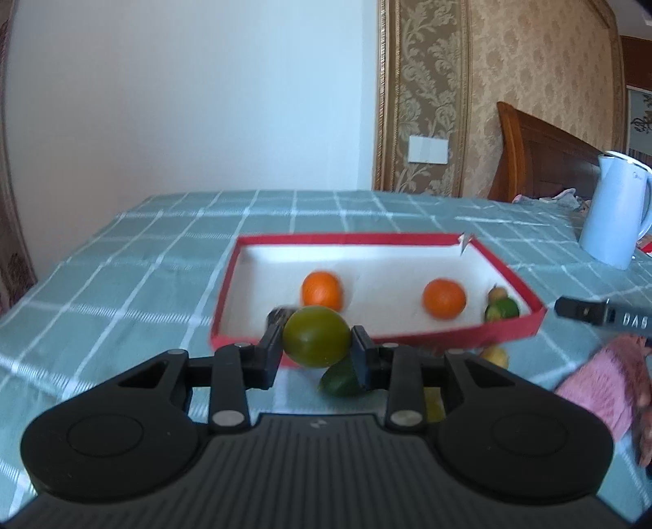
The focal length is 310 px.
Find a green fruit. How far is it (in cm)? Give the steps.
Position in the image: (316, 333)
Opposite edges: (316, 305), (316, 367)
Size in pixels = 367 − 305 = 62 px
Real size ≈ 2.9 cm
Depth = focal length × real size / size in pixels = 310 × 2.9 / 62 = 14.5 cm
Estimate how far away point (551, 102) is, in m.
1.129
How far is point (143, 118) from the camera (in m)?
0.699
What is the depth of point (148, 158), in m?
0.754
